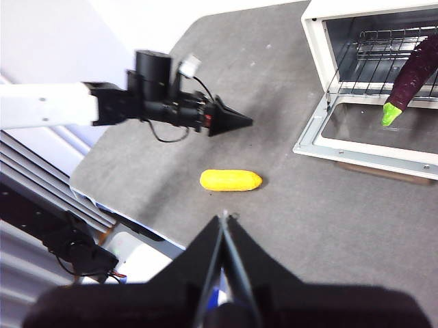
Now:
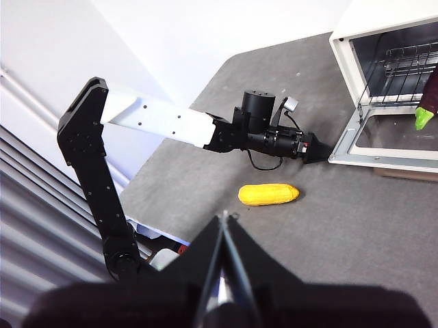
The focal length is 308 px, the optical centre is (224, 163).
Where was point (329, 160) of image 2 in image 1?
[294, 150]
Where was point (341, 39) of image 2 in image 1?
[314, 19]
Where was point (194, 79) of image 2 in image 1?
[159, 40]
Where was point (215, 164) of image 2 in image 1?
[178, 142]
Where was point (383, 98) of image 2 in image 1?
[353, 84]
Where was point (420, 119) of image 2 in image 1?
[387, 115]
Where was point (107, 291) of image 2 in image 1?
on the gripper
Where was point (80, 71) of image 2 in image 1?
[28, 24]
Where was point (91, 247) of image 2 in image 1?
hidden
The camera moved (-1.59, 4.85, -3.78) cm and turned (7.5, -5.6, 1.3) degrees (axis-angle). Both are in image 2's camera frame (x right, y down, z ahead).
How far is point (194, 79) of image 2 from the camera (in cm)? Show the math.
In image 1: (159, 40)
Lens distortion: small
Corrected for the turn = (159, 40) rotated by (-7.5, 5.6, -1.3) degrees = (190, 87)
Shift in y = 87 - 79 = 8 px, too small to triangulate
Depth by eye ≈ 150.2 cm
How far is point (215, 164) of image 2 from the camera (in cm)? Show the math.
In image 1: (178, 142)
Lens distortion: small
Corrected for the turn = (178, 142) rotated by (-7.5, 5.6, -1.3) degrees = (208, 183)
Shift in y = 183 - 164 = 19 px
Pixels from centre = 183 - 163 = 20 px
Depth = (focal length · move down - pixels from centre · move ahead) / shift = (308 · 4.85 - 20 · (-3.78)) / 19 = (1493.8 - (-75.6)) / 19 = 1569.4 / 19 = 82.6 cm
